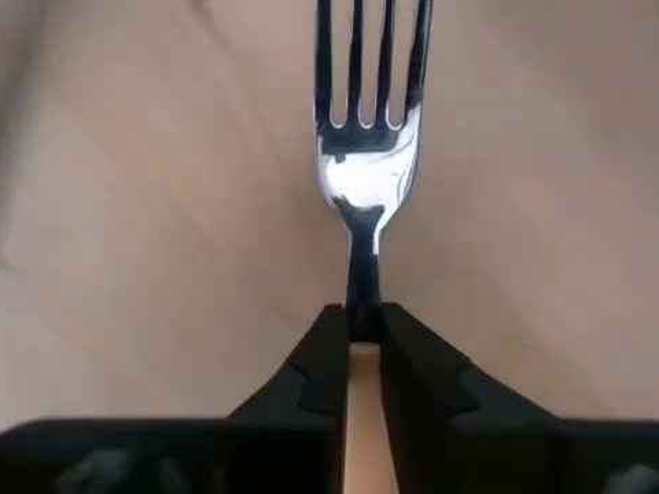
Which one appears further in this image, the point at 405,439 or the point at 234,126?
the point at 234,126

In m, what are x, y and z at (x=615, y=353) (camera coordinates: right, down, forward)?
(0.077, 0.029, 0.121)

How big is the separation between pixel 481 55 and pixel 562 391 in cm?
9.1

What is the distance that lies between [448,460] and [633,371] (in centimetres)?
9.0

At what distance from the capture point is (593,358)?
0.395 feet

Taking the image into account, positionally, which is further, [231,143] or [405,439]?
[231,143]

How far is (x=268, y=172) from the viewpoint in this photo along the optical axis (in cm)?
11.3

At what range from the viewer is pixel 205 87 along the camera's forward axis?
11.0 centimetres

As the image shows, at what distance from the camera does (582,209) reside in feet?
0.38

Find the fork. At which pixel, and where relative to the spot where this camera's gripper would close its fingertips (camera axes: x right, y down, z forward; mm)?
(364, 173), offset (-1, -36, -3)

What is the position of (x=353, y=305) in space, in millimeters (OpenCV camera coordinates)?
(6, 14, 106)

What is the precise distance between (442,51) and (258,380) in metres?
0.10

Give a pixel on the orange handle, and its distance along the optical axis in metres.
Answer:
[363, 323], 0.105 metres

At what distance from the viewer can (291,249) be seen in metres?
0.12

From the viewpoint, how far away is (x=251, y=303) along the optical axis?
0.384ft

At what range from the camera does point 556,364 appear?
121mm

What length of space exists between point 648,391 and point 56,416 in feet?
0.54

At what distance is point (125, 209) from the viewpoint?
113 millimetres

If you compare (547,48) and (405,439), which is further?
(547,48)
